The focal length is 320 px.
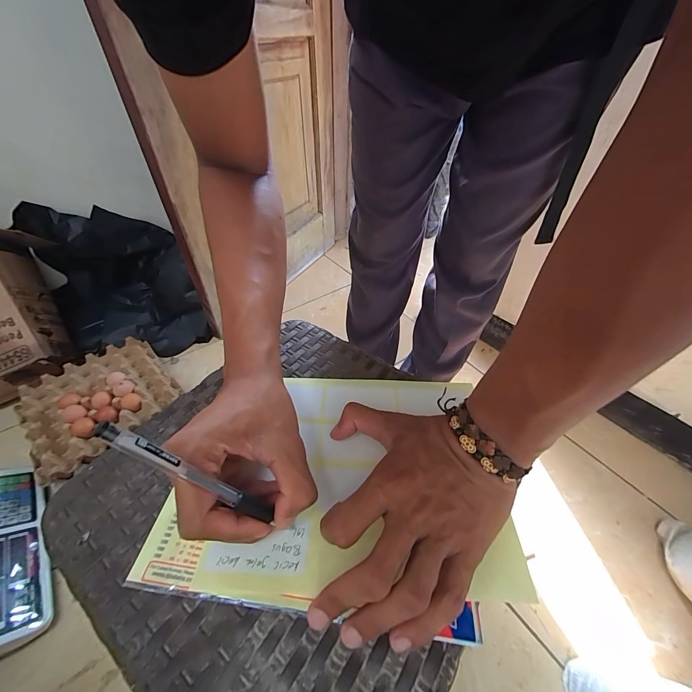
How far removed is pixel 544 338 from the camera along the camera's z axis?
146 mm

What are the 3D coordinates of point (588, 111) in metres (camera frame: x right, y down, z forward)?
(0.265, -0.257, 0.350)

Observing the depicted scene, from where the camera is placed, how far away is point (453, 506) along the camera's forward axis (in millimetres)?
199

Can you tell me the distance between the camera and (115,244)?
1.008 metres

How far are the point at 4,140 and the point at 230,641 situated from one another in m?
1.172

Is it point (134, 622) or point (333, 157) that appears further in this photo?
point (333, 157)

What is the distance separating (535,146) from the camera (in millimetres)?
387

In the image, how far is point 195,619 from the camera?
0.185m

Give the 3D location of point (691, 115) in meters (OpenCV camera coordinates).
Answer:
(0.087, -0.058, 0.081)

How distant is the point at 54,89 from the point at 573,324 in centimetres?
129.0

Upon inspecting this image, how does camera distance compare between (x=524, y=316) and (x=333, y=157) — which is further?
(x=333, y=157)

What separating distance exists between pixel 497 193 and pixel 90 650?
0.932 meters

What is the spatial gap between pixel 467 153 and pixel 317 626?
0.540 m

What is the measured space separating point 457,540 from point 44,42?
52.63 inches

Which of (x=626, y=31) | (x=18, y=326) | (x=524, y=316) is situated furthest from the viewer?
(x=18, y=326)

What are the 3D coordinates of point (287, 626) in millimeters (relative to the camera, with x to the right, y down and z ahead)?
(-33, 161, 184)

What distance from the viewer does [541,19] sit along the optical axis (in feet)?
0.999

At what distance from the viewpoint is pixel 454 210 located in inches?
19.52

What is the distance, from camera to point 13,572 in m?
0.534

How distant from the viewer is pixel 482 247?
48.5 cm

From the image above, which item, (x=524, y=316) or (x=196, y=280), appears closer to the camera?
(x=524, y=316)

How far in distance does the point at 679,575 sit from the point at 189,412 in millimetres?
843

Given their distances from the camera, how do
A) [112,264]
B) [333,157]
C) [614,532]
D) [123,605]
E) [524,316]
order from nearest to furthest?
[524,316] → [123,605] → [614,532] → [112,264] → [333,157]
